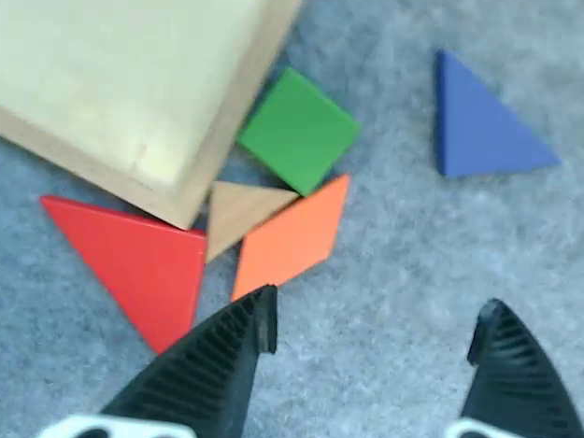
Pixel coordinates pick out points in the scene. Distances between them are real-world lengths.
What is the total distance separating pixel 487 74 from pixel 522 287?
0.093m

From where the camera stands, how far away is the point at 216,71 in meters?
0.163

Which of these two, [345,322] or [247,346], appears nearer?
[247,346]

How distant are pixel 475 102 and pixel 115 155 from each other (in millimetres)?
143

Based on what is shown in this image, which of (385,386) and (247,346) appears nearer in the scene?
(247,346)

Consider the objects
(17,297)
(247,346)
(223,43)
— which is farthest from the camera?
(17,297)

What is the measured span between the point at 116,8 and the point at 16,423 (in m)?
0.192

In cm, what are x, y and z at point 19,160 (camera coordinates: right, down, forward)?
(-11.0, -2.4, 17.4)

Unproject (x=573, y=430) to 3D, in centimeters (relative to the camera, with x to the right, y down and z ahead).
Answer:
(5.1, 3.8, 7.4)

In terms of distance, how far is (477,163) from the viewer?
0.165 metres

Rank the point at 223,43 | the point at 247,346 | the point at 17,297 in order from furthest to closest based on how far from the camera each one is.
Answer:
1. the point at 17,297
2. the point at 223,43
3. the point at 247,346

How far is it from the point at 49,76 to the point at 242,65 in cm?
7.4

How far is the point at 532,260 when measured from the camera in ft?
0.595

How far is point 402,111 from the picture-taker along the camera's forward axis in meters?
0.168

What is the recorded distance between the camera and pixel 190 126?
16.8 centimetres

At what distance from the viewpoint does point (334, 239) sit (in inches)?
6.75

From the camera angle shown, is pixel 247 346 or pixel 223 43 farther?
pixel 223 43

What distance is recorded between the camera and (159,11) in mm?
159

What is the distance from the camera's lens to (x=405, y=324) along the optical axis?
188mm

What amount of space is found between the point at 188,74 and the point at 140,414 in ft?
0.411

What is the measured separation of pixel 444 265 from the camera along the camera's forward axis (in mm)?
182

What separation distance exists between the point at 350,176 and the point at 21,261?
144 mm

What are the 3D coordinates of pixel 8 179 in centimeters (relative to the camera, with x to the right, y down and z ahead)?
(-11.5, -1.6, 17.6)
